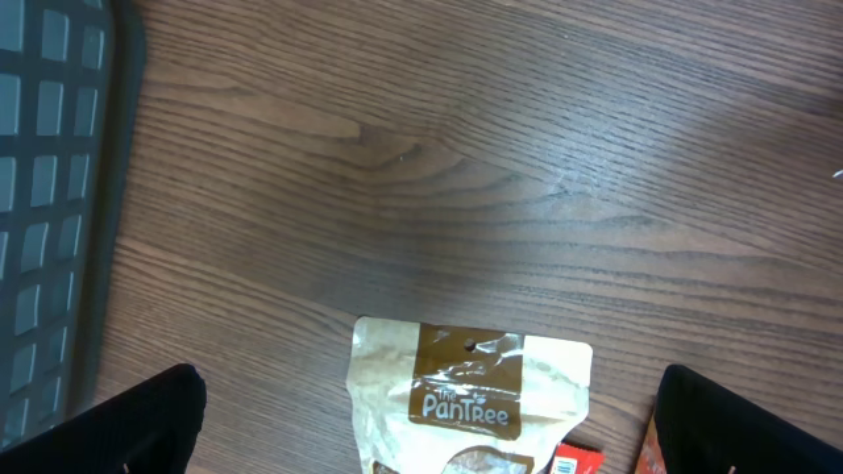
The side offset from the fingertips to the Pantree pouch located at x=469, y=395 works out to 3.0 centimeters to the right.
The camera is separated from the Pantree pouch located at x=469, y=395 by 27.1 centimeters.
